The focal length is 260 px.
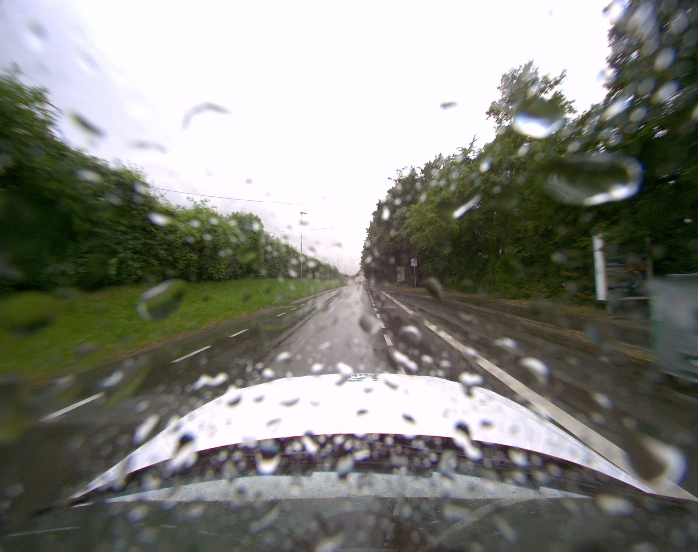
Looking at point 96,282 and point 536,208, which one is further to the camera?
point 536,208

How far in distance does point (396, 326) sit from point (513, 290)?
790 cm

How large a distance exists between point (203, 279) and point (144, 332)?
7.36 m

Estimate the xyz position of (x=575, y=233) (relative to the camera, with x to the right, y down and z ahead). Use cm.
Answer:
(799, -145, 939)

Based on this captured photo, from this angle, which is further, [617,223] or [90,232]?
[617,223]

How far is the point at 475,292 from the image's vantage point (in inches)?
650

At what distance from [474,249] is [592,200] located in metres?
8.64

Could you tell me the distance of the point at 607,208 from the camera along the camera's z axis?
8.68 m

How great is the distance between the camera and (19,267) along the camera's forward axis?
18.4 feet

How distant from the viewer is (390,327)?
7623mm

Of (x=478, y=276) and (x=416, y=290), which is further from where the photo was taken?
(x=416, y=290)

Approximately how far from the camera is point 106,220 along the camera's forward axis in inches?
292

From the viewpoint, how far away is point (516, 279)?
482 inches

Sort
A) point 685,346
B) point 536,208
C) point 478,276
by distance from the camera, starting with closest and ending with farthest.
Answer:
point 685,346 < point 536,208 < point 478,276

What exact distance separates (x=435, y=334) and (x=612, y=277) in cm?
537

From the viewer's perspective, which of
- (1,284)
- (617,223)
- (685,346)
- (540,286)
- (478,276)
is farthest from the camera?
(478,276)

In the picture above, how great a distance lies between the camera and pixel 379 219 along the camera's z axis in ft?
98.3

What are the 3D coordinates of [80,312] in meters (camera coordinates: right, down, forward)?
(-6.47, 0.88, 6.18)

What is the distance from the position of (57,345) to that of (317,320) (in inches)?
243

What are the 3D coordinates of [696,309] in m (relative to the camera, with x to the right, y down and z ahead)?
(3.78, 0.38, 2.88)

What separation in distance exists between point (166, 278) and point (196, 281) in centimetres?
156

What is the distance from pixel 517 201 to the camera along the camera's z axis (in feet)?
34.9

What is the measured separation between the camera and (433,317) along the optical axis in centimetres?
946
